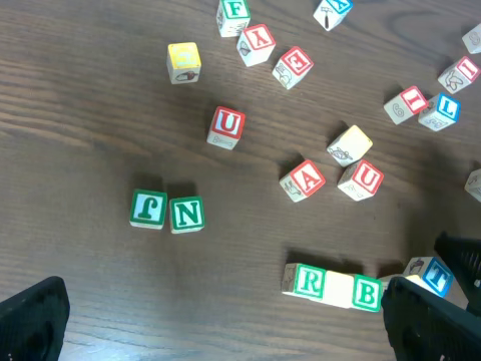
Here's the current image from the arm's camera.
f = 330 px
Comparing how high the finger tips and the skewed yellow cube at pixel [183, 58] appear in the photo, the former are lower.
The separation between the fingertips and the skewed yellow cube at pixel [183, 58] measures 29.4 centimeters.
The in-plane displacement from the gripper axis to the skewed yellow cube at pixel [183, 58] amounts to 4.0 centimeters left and 3.7 centimeters up.
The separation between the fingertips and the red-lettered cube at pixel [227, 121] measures 25.2 centimeters.
